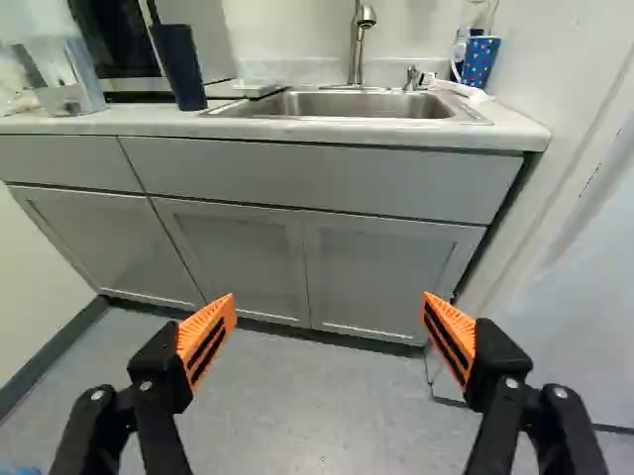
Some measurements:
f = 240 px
- the blue cup at x=479, y=60 depth from viewpoint: 66 centimeters
- the worktop at x=100, y=121 range from camera: 54 centimeters
- farthest of the sink at x=356, y=106 and the dark cup at x=180, y=64: The sink
- range the cupboards at x=228, y=248 to the worktop at x=100, y=121: 43 centimeters
